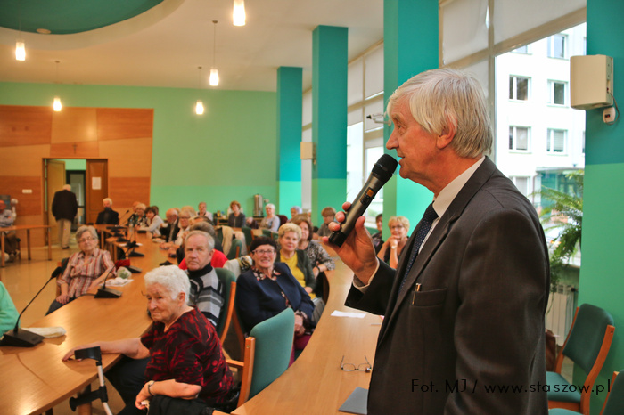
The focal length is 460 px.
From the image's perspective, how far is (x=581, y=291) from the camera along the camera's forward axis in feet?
10.4

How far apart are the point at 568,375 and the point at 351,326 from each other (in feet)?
7.71

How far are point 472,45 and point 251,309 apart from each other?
4.38m

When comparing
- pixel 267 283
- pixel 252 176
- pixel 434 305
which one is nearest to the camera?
pixel 434 305

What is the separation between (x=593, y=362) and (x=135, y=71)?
37.6 ft

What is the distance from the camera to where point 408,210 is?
5.75 metres

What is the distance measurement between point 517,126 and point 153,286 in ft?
14.5

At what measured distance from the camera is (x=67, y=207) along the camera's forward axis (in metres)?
11.8

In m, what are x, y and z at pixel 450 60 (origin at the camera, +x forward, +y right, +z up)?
(6.20, 1.87, 1.99)

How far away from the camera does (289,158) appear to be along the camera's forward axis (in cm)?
1155

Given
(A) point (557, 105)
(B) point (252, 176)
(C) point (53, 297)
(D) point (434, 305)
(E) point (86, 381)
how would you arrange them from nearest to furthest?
(D) point (434, 305) < (E) point (86, 381) < (A) point (557, 105) < (C) point (53, 297) < (B) point (252, 176)

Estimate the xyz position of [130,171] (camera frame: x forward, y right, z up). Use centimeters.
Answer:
(1327, -525, 104)

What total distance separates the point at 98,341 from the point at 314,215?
608 cm

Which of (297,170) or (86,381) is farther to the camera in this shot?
(297,170)

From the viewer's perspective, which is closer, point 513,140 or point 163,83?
point 513,140

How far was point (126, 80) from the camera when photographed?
12.5 metres

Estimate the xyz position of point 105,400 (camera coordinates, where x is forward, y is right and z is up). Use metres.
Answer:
(2.25, -1.01, -0.95)

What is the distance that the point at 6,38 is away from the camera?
28.8 ft

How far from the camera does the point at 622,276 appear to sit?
9.37 feet

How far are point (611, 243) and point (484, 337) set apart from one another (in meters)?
2.63

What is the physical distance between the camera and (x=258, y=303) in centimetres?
348

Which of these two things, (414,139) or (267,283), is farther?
(267,283)

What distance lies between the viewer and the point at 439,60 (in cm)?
644
